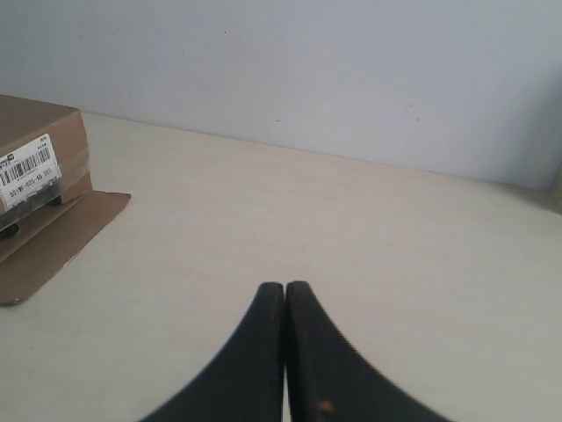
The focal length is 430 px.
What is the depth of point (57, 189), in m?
0.45
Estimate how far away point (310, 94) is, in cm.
64.7
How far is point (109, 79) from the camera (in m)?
0.71
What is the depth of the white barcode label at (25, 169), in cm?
42.1
